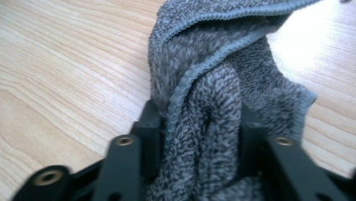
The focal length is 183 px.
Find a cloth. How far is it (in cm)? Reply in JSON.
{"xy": [201, 126], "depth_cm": 7.8}
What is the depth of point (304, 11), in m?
0.178
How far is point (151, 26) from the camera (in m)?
0.166
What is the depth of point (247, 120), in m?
0.075
